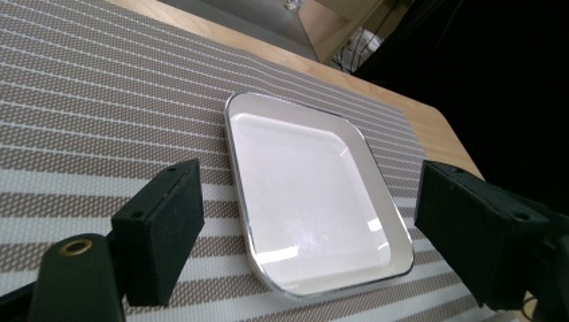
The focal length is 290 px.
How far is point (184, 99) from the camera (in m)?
0.211
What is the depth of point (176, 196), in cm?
7.6
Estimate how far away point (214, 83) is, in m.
0.237
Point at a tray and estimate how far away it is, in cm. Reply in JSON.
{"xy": [309, 201], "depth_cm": 22.7}
